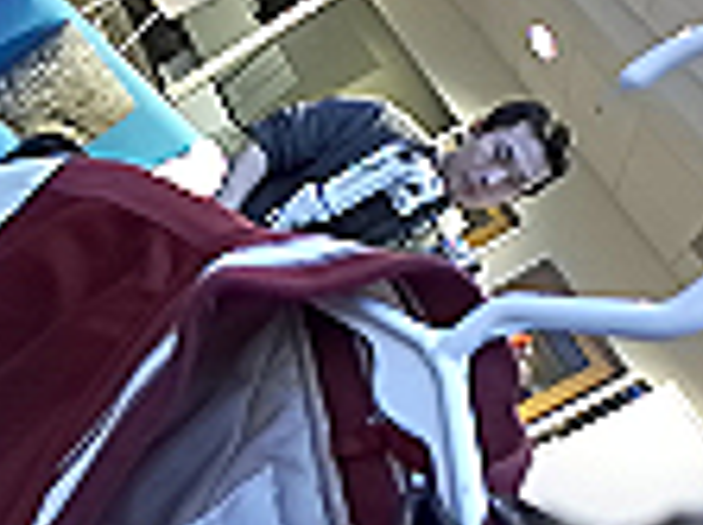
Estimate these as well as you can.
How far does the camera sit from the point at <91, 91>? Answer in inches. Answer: 66.5 in
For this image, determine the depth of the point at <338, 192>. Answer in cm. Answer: 95.7 cm
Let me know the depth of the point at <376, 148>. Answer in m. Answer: 1.133 m
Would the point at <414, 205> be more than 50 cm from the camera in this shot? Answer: Yes
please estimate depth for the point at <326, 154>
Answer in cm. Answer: 114.4 cm
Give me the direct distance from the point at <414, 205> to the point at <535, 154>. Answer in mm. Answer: 296 mm
